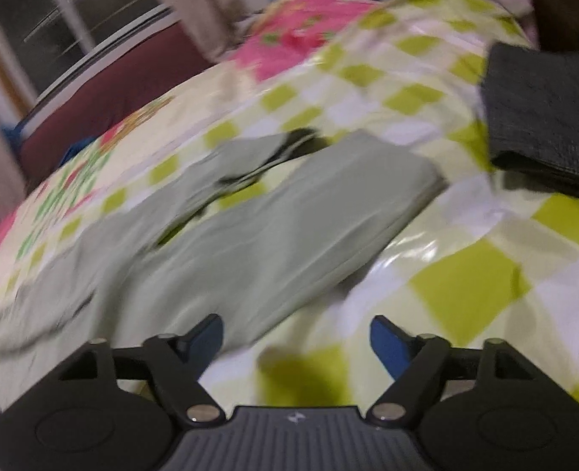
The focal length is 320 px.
**camera to the spot at pixel (156,146) longer than camera to the pants at (257,232)? Reply YES or NO.**
YES

**checking depth order, the spot at pixel (204,110) or the spot at pixel (31,167) nearer the camera?**
The spot at pixel (204,110)

**In the actual world, the pants at (257,232) is how far from the spot at pixel (204,110)? Round it. Spell it out.**
Forty-three centimetres

**The spot at pixel (97,97) vs the spot at pixel (462,33): is the first one farther from the camera? Reply YES or NO.**
YES

**What depth does the camera see the spot at pixel (186,8) at? Round it. Spell it out.**
One hundred fifty-three centimetres

**distance from camera to the spot at pixel (525,51)? Round it. Spell it out.**
Twenty-one centimetres

